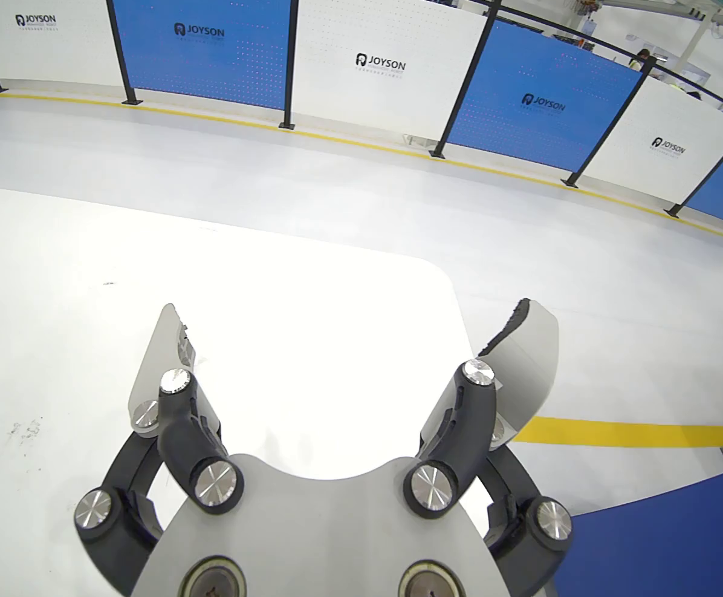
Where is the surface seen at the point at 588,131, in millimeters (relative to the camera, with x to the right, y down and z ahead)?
(2042, -1483, 2585)

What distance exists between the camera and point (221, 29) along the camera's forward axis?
191.6cm

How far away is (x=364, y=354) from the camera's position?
31.5 cm

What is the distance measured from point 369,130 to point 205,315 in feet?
8.862

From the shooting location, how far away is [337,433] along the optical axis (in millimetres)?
255

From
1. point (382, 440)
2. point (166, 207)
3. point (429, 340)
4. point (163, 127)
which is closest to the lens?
point (382, 440)

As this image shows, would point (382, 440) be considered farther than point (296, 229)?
No

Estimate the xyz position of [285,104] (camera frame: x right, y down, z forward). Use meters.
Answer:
(-0.666, -1.623, 2.316)

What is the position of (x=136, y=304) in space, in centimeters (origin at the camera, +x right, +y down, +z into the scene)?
(-25.1, 0.9, 29.4)

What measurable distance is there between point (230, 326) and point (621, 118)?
12.074 ft

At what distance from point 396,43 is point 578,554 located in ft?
9.648

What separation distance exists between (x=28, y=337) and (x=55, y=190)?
181.5cm

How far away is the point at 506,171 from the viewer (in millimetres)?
2855

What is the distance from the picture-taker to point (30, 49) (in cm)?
179.4

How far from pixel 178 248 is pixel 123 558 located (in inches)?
15.09

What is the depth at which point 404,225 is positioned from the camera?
177.6cm

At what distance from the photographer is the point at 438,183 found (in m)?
2.294

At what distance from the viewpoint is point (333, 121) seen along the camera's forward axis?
8.077 feet

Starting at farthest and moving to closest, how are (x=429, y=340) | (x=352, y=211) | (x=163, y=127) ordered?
(x=163, y=127), (x=352, y=211), (x=429, y=340)

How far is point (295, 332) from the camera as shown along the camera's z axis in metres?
0.314

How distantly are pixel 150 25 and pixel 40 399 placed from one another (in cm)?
297.6

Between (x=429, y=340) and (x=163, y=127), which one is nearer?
(x=429, y=340)

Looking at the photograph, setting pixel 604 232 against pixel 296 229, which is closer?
pixel 296 229
